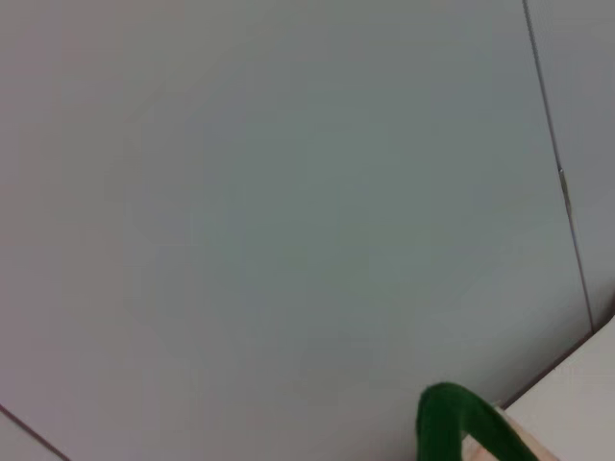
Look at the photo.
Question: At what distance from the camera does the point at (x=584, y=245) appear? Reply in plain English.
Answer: About 0.497 m.

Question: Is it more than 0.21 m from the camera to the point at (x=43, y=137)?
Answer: Yes

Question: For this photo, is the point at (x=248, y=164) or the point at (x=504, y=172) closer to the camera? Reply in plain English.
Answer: It looks like the point at (x=248, y=164) is nearer.

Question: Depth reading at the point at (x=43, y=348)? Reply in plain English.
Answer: 0.328 m or so.

